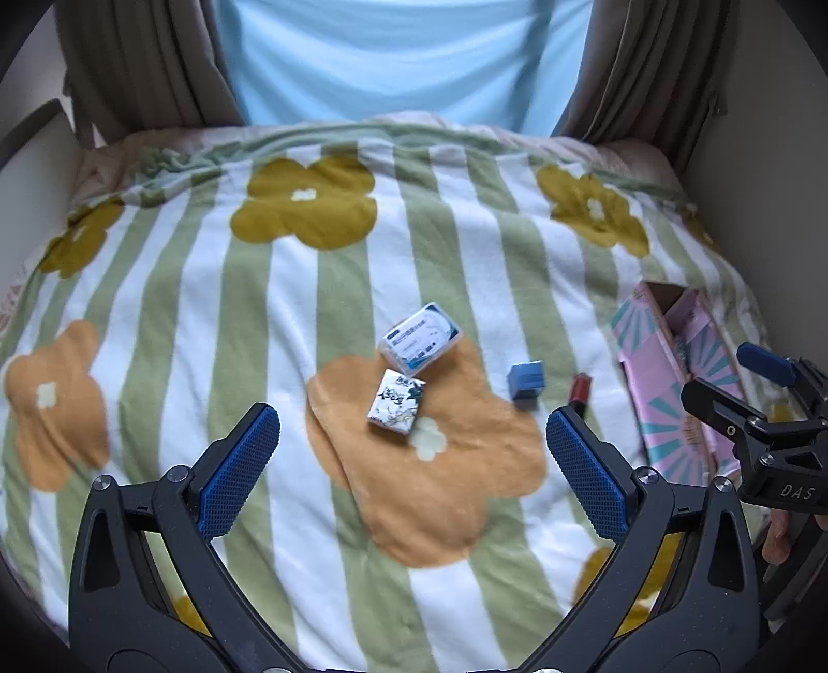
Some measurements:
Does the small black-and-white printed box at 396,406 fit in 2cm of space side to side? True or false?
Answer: False.
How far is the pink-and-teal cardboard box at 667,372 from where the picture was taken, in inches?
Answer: 12.2
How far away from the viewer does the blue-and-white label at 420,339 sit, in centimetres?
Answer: 36.8
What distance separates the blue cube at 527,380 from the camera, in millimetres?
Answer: 358
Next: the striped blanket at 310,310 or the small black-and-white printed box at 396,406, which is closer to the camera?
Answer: small black-and-white printed box
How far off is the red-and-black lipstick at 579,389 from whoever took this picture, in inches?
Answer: 14.5
